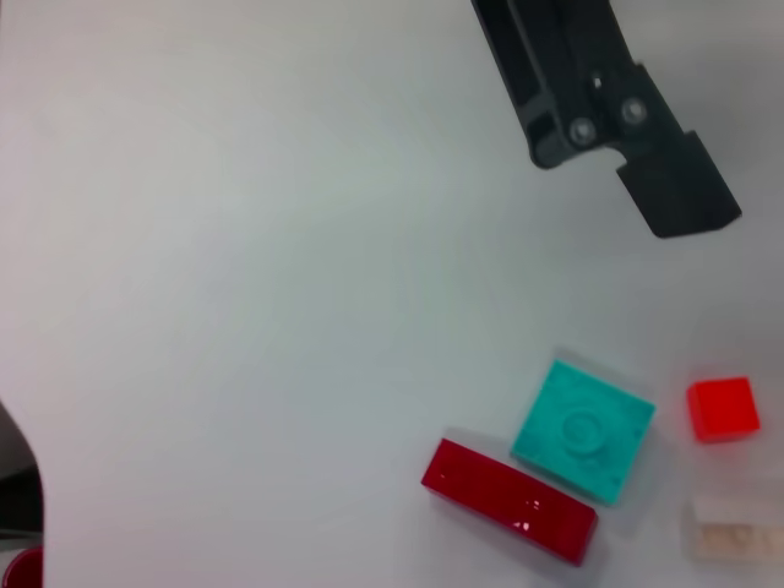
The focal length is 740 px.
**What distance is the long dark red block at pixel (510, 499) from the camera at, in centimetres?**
21.0 centimetres.

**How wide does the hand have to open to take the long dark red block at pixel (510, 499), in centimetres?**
1.5 centimetres.

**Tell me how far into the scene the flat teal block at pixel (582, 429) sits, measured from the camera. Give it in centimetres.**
21.5 centimetres.

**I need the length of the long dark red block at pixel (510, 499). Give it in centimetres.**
4.8 centimetres.

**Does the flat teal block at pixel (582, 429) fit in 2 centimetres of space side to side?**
No.

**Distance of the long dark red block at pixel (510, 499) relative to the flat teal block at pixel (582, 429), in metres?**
0.029 metres.

